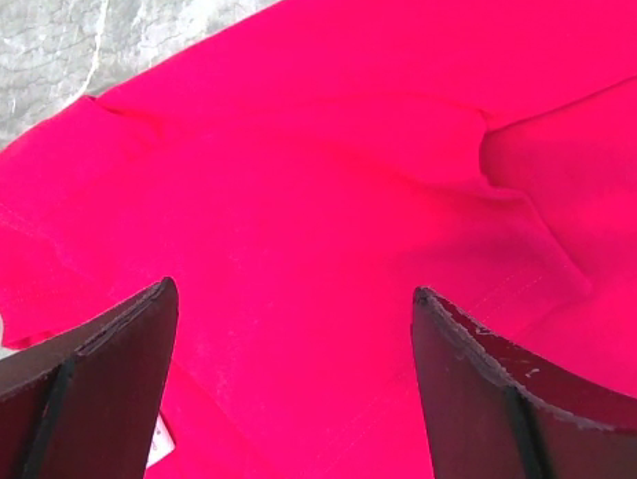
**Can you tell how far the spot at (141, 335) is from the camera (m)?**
0.119

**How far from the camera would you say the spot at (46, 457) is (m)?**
0.079

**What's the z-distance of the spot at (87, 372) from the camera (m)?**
0.092

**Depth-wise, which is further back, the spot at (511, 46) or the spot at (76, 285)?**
spot at (76, 285)

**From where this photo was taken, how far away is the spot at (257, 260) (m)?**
0.243

